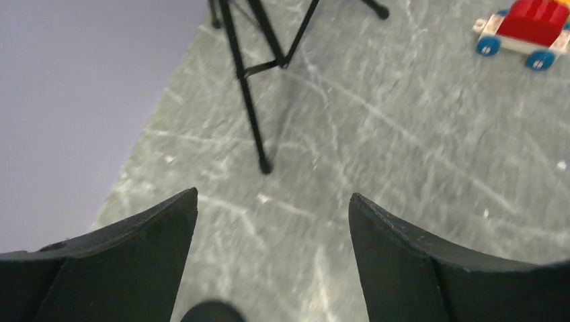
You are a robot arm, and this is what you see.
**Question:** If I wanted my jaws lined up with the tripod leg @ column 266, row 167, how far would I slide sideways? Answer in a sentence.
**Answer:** In the left-right direction, the tripod leg @ column 266, row 167 is displaced from the claw by 23mm to the left.

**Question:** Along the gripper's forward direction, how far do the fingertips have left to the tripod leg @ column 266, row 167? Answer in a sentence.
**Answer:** Depth-wise, along the approach, the tripod leg @ column 266, row 167 lies in front of the fingers by 193mm.

